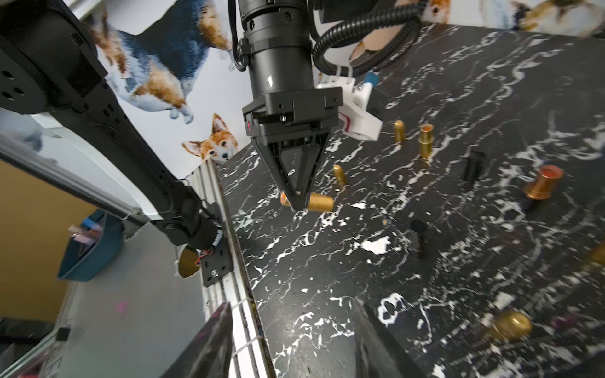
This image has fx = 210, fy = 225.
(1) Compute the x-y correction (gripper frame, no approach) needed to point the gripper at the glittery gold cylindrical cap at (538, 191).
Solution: 0.279 m right and 0.020 m down
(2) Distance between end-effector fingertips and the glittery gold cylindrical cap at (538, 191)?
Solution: around 0.320 m
